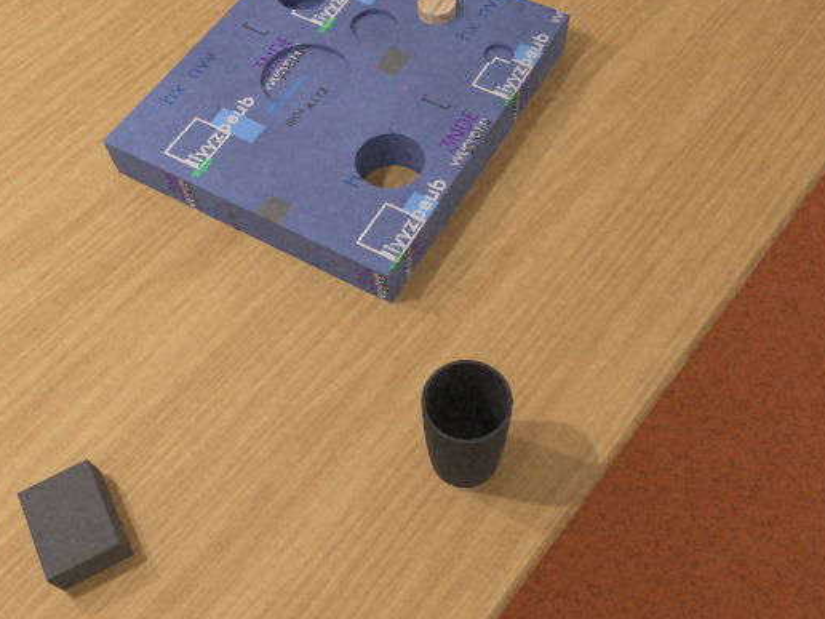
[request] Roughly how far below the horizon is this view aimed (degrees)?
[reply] 59
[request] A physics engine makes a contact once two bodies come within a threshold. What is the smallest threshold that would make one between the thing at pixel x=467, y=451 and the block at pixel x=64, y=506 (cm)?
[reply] 14
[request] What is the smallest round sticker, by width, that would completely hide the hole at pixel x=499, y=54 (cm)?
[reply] 2
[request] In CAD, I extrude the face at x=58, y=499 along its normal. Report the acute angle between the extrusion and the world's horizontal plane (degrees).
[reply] 90
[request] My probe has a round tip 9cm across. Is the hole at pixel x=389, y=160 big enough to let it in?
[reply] No.
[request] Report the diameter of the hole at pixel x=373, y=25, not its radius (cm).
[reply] 3
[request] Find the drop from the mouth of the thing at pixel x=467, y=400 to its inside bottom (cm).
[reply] 6
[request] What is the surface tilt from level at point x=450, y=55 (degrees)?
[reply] 0
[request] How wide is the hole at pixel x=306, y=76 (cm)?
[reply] 5
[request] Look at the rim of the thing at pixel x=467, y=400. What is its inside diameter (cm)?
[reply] 4
